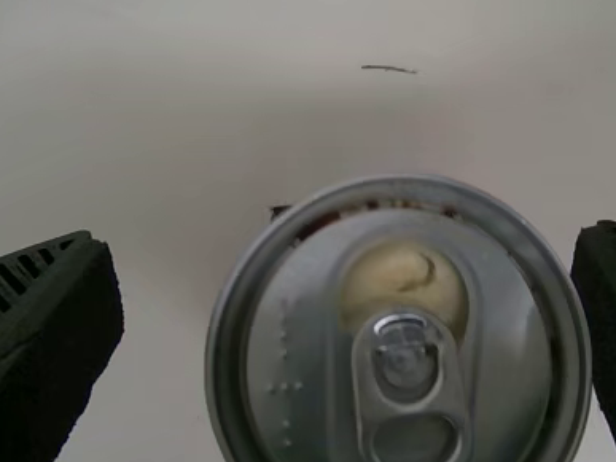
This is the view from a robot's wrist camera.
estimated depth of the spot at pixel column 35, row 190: 9.6 in.
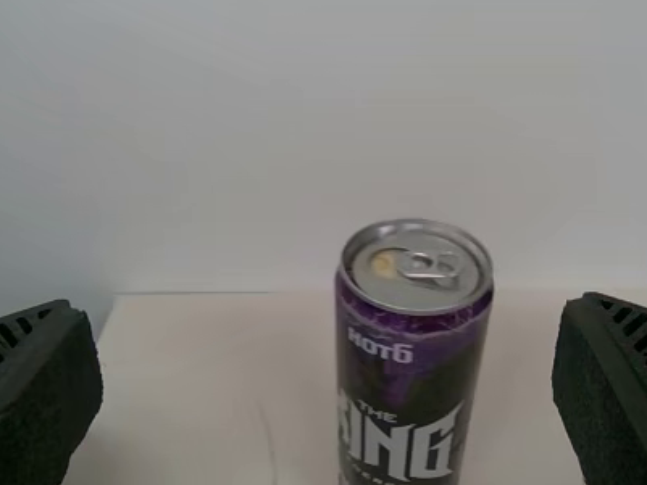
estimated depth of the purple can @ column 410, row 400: 8.7 in.
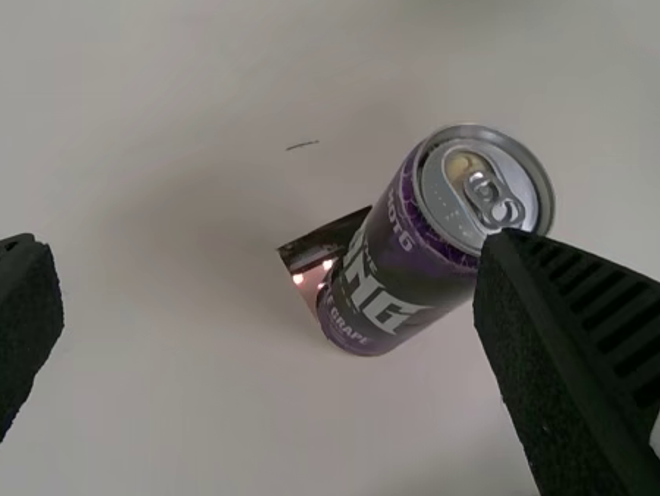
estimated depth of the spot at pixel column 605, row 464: 2.8 in.
